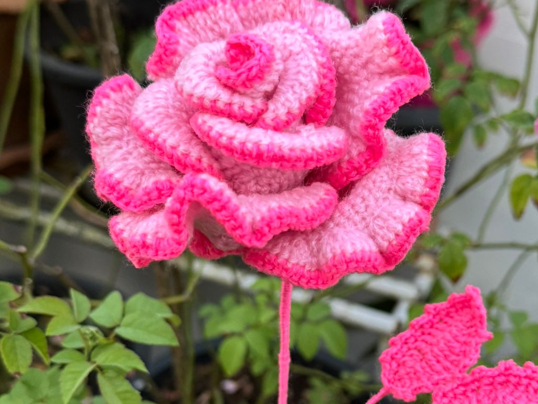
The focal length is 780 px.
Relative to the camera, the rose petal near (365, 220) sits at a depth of 0.28 m.
